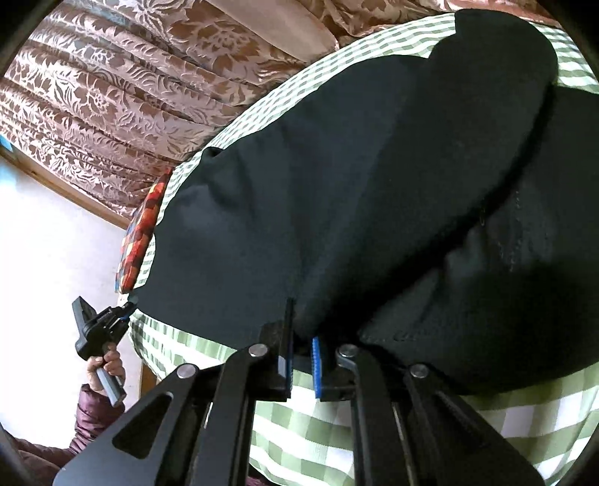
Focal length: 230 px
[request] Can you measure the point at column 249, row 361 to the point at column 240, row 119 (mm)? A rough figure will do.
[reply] Best guess: 492 mm.
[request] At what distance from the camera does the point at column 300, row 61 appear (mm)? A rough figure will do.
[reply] Looks like 346 mm.
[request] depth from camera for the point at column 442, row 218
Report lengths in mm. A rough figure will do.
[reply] That's 96 mm.
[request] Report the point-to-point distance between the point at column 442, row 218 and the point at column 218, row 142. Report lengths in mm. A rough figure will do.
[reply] That's roughly 503 mm.
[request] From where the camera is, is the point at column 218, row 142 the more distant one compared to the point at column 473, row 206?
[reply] yes
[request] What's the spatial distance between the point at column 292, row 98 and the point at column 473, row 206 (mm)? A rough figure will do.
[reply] Looks like 311 mm.
